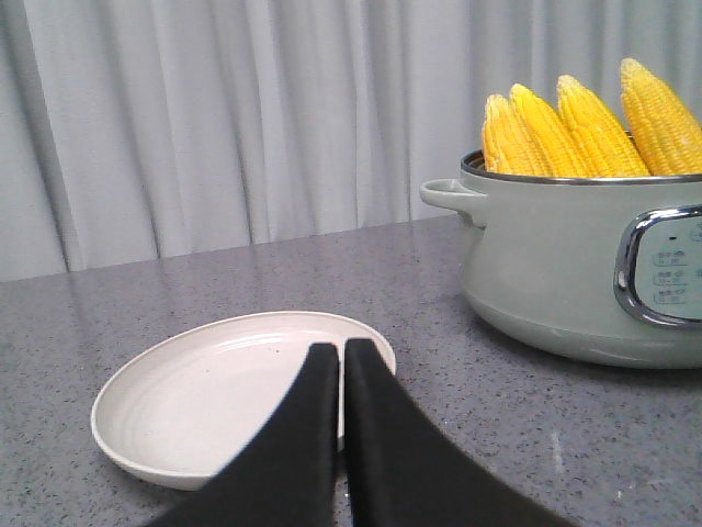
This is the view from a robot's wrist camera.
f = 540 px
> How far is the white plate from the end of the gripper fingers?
28.7 centimetres.
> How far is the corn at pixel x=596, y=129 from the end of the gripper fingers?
44.1 centimetres.
